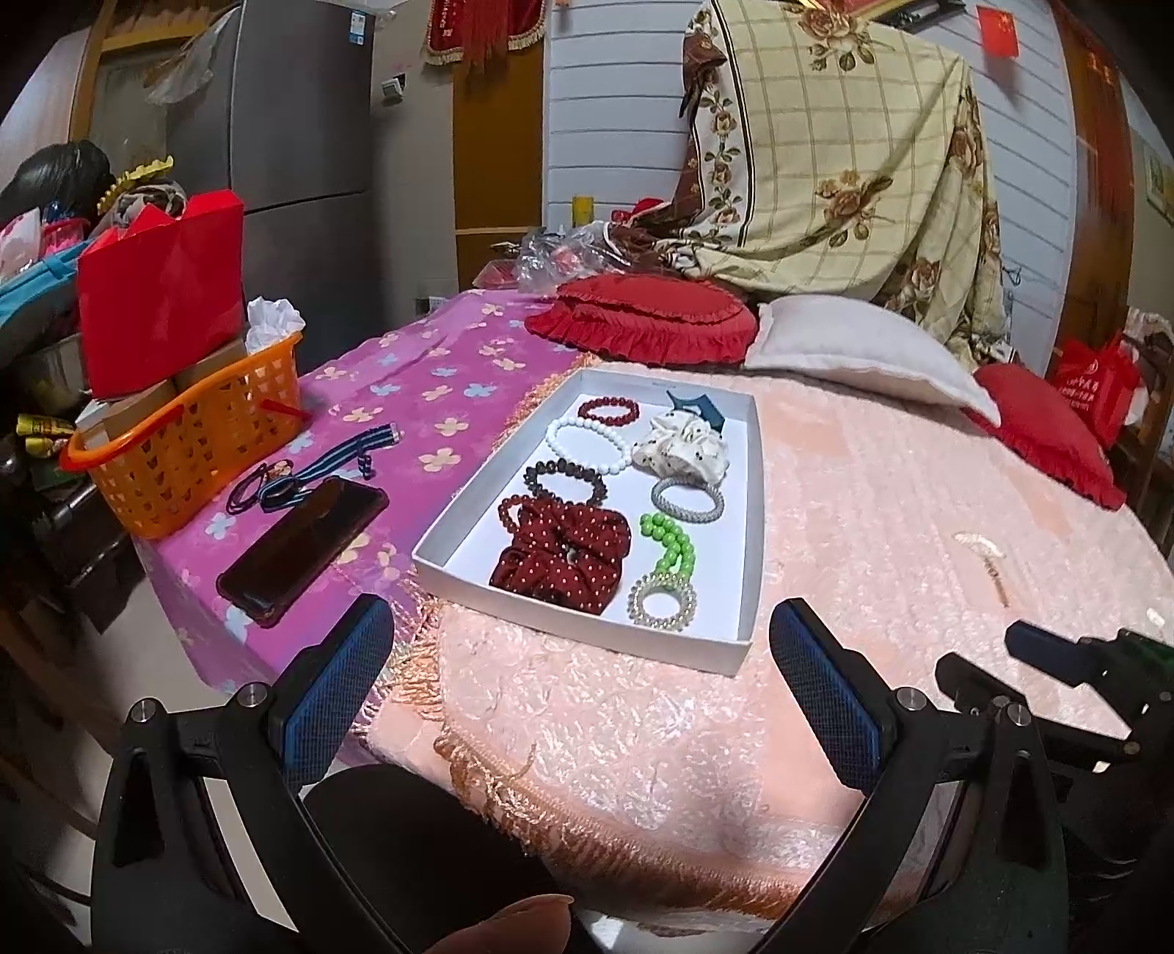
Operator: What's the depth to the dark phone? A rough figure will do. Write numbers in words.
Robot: Twenty-eight centimetres
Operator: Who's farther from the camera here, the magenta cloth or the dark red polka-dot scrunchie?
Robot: The magenta cloth
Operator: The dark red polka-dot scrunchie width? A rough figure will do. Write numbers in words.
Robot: Seven centimetres
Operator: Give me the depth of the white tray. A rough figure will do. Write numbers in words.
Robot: Thirty-one centimetres
